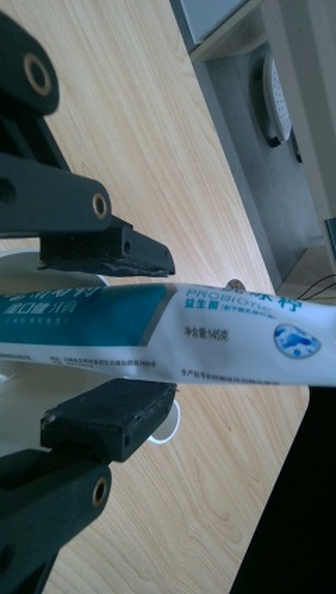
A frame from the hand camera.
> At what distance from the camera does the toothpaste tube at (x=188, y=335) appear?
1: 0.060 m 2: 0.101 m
2
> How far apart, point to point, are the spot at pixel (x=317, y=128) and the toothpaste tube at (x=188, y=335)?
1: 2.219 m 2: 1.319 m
2
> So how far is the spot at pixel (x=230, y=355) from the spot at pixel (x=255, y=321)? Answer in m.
0.013 m.
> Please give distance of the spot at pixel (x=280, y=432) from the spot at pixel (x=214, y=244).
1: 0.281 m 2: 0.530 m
1
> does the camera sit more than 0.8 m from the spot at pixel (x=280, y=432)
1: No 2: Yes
1
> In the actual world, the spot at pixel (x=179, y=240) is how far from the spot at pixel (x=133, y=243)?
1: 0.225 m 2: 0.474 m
1
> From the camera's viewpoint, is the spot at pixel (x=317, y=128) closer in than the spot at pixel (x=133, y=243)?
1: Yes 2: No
2
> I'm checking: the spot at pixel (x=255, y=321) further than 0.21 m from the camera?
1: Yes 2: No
2
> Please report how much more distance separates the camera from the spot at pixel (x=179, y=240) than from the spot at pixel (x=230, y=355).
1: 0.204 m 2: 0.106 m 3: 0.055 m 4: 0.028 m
1
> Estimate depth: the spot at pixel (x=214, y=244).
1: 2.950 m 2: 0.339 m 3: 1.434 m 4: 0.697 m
2
